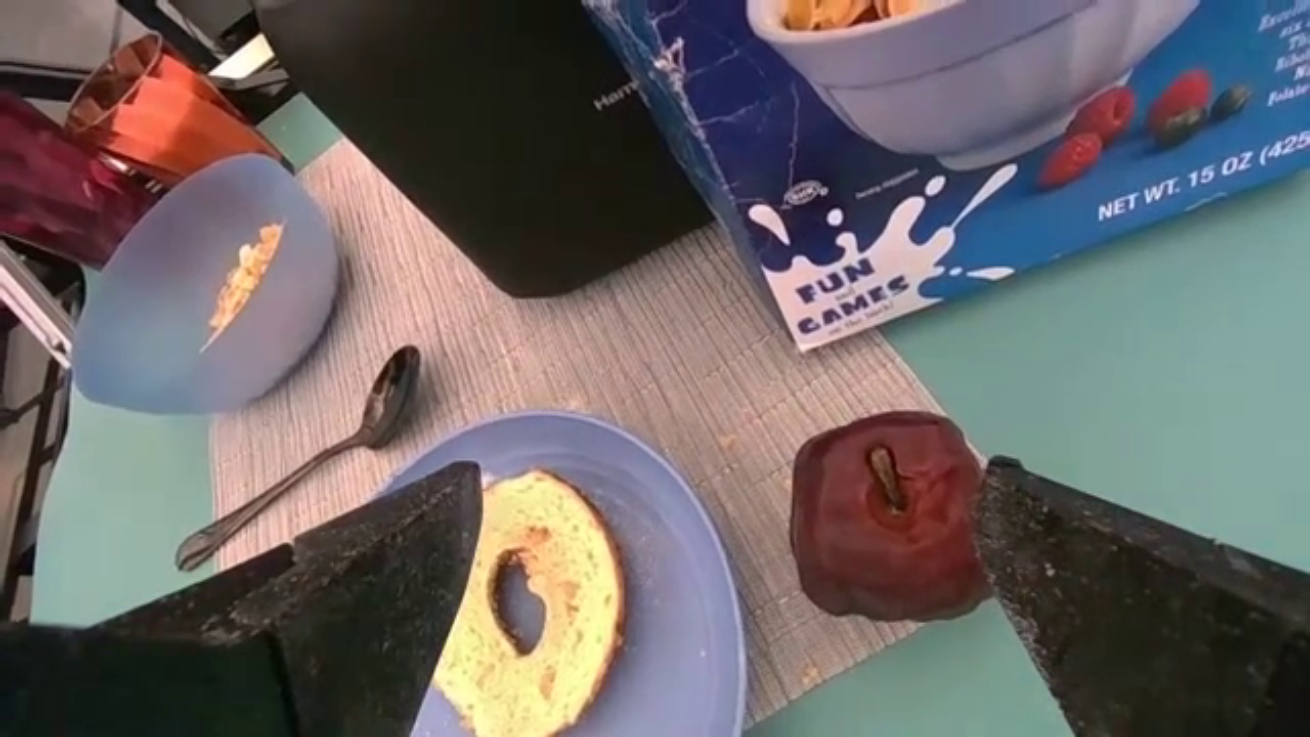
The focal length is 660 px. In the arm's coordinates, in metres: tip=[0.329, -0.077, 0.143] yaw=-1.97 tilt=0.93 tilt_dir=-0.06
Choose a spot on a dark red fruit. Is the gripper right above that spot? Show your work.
Dark red fruit: pixel (891, 518)
Going straight down, the gripper lands at: (824, 576)
Gap right in the image ~ 0.020 m
Gap up in the image ~ 0.013 m
Image right, in the arm's axes = (cos(yaw), sin(yaw)) = (cos(-1.97), sin(-1.97)) = (-0.389, -0.921)
Image up, in the arm's axes = (-sin(yaw), cos(yaw)) = (0.921, -0.389)
Move = gap right * image right + gap up * image up = 0.020 * (-0.389, -0.921) + 0.013 * (0.921, -0.389) = (0.004, -0.023) m
Goal = tip + move = (0.329, -0.077) + (0.004, -0.023) = (0.333, -0.100) m
Length of the move = sqrt(0.004**2 + (-0.023)**2) = 0.023 m
Lined up (within 0.02 m)? 0.023 >= 0.02, so no
